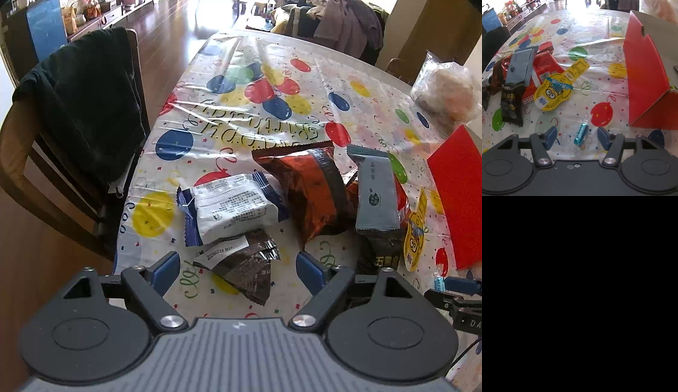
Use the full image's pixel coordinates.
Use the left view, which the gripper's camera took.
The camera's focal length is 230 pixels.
What depth does the camera see the balloon-print plastic tablecloth at pixel 271,126 at? Round it. 0.26 m
Estimate depth: the dark triangular foil packet at pixel 244,268. Round it. 0.15 m
Measure how far the spot at 346,175 and the dark triangular foil packet at pixel 244,268 are from each other. Round it. 0.14 m
depth from camera for the spot at 134,66
Round it. 0.44 m
how far away is the spot at 263,21 from the camera in this shot
Round it. 2.09 m
distance from camera to the spot at 183,47? Round it. 1.81 m
